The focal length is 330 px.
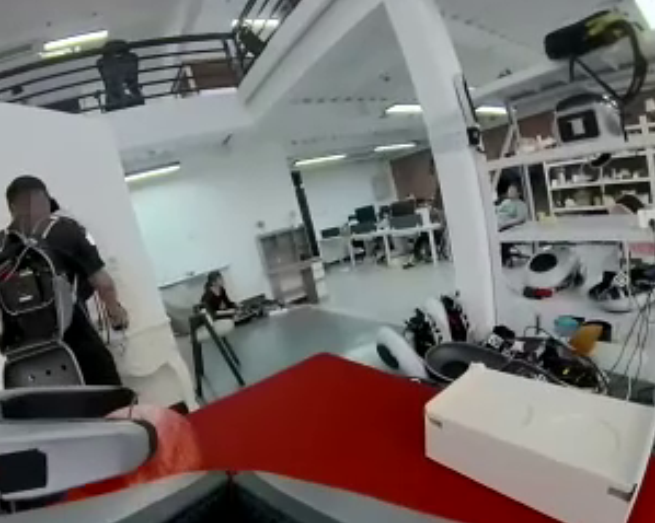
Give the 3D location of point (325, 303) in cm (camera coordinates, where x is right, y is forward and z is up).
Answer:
(-2.2, 504.3, -62.1)

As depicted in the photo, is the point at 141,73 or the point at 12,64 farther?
the point at 12,64

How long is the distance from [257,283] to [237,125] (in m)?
2.316

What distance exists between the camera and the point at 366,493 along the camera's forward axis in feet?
1.165

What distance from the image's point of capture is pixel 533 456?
281 millimetres

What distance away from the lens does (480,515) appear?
293 mm

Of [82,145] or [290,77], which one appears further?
[290,77]

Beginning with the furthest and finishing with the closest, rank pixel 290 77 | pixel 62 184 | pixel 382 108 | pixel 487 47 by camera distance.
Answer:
1. pixel 382 108
2. pixel 487 47
3. pixel 290 77
4. pixel 62 184

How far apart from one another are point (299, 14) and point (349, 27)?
546mm

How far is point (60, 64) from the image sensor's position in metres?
2.925

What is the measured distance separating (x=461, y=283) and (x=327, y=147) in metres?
4.587

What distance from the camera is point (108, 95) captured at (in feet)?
10.432

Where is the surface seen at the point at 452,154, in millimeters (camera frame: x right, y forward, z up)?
(772, 2065, 656)

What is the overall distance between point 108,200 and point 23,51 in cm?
571.6

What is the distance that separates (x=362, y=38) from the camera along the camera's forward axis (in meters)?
2.538

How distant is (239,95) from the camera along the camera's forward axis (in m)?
3.784

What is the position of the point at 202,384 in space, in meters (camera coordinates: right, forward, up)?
(-0.996, 2.442, -1.000)

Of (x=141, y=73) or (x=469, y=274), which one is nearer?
(x=469, y=274)

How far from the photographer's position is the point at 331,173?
688.2 cm

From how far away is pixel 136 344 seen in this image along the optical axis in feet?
4.864

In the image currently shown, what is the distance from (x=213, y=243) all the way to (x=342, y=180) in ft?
11.005

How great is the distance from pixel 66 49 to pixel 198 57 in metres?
3.463

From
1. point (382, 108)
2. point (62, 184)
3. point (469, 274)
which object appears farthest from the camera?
point (382, 108)
